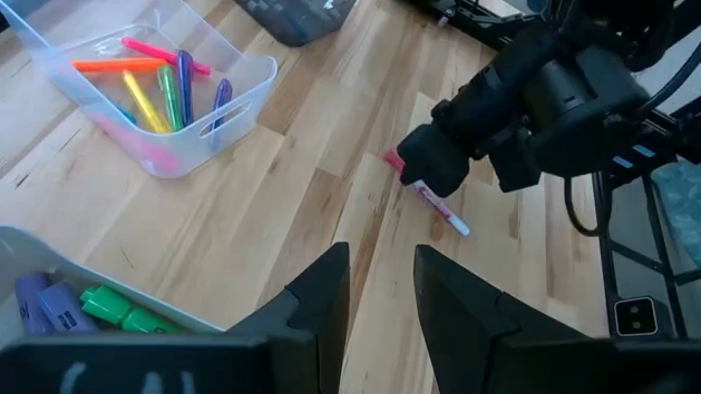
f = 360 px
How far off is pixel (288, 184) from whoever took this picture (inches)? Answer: 14.6 in.
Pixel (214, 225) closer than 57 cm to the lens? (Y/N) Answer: Y.
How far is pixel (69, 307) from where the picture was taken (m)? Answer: 0.231 m.
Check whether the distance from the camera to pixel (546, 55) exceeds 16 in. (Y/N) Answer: N.
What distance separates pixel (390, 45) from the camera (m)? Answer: 0.540 m.
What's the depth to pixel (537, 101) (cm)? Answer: 25.7 cm.
